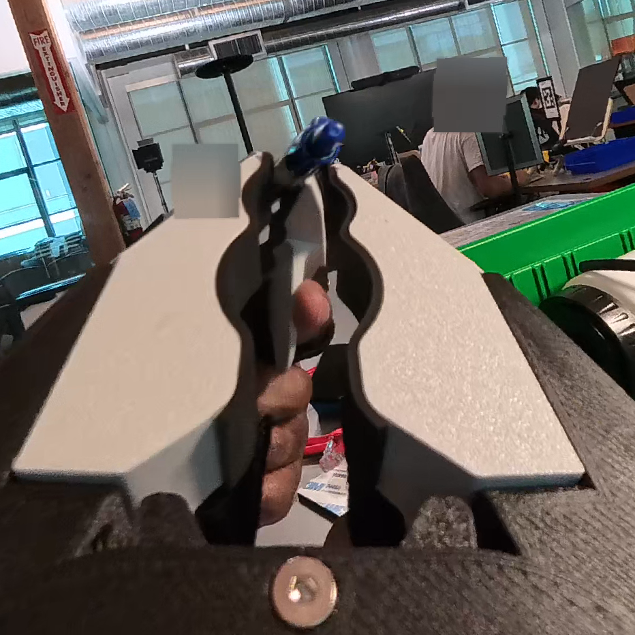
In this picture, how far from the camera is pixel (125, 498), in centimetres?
6.8 centimetres

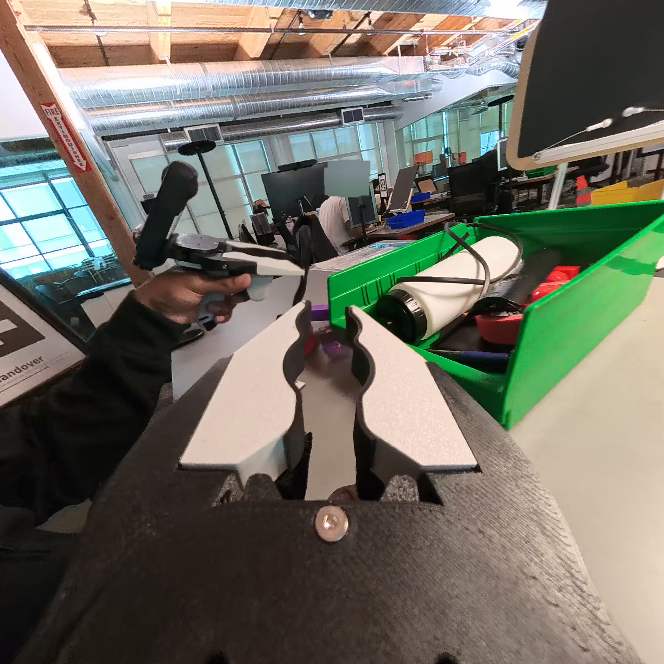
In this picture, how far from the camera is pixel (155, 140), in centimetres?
481.1 centimetres

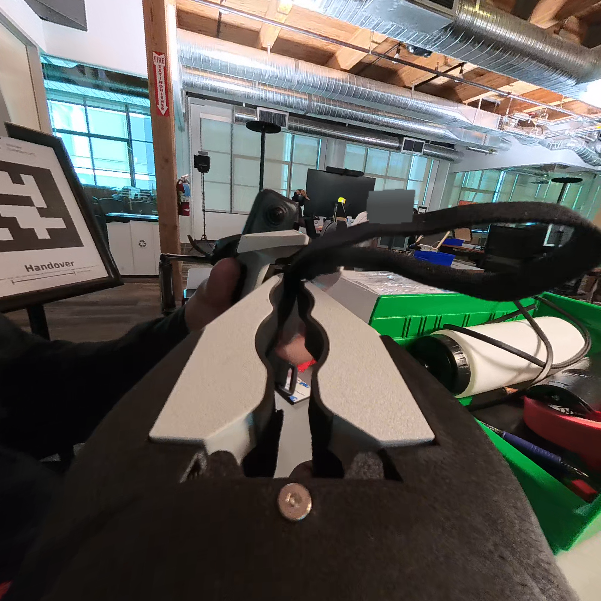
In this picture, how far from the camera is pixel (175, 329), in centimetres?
27.5 centimetres

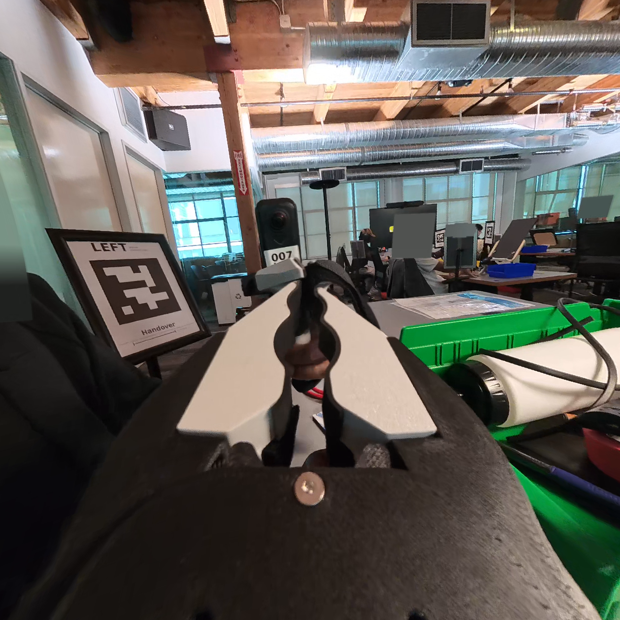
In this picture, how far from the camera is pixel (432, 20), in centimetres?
206.6 centimetres

